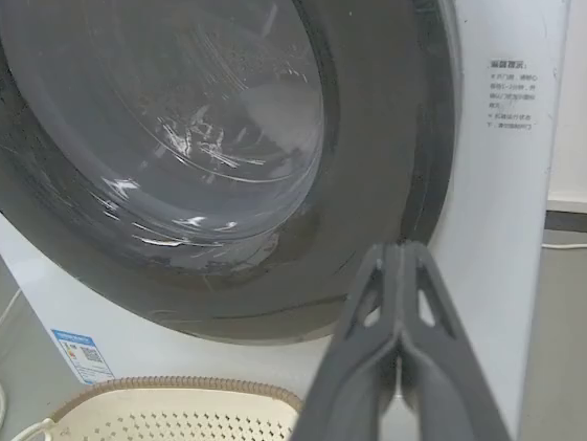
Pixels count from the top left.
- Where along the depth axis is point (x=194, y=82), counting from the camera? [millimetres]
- 460 mm
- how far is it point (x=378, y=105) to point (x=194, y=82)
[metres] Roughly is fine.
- 0.20 m
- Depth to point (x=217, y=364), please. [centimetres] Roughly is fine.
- 63 cm
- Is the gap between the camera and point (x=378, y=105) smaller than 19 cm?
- no
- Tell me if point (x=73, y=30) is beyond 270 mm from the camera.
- yes
